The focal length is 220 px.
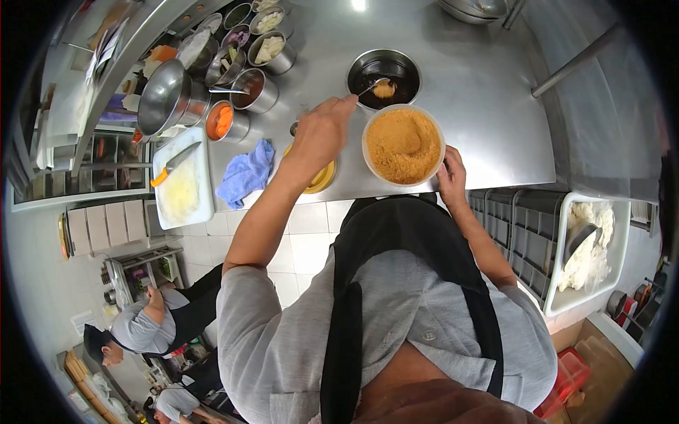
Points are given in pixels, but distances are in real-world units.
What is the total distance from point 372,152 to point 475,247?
0.921 feet

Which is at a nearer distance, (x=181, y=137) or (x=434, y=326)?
(x=434, y=326)

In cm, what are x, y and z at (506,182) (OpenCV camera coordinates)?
(41.3, -6.1, 43.0)

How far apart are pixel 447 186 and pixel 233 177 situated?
552mm

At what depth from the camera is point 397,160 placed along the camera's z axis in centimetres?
38.5

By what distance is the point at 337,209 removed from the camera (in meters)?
1.396

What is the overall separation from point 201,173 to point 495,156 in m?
0.848

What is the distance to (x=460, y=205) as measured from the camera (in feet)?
1.351

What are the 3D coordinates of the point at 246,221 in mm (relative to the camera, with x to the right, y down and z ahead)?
(-154, 25, 333)

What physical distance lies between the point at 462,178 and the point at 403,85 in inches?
9.31

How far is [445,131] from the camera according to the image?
17.54 inches

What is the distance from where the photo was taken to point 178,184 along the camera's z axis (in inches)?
25.17

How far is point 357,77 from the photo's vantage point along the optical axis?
415 mm

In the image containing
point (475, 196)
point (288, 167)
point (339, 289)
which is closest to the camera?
point (339, 289)

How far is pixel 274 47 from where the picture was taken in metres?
0.447

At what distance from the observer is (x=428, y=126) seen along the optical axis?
1.131ft

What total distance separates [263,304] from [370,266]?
151 millimetres

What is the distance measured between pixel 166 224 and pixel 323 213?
945mm

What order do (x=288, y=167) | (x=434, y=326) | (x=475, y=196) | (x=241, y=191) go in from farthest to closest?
(x=475, y=196)
(x=241, y=191)
(x=288, y=167)
(x=434, y=326)

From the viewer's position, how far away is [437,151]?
0.352 meters

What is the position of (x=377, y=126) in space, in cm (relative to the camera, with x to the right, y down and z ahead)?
(6.4, -14.0, 36.4)

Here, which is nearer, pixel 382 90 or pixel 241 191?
pixel 382 90

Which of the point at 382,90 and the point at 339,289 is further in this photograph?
the point at 382,90
